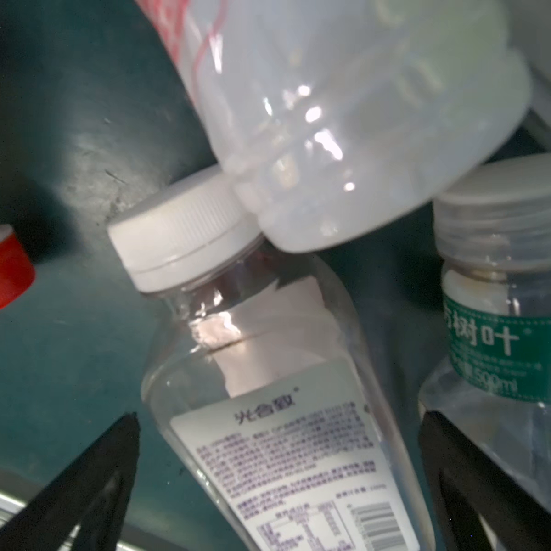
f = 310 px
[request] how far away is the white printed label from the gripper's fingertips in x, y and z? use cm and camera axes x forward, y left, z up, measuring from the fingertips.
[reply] (-0.5, -0.4, -0.2)
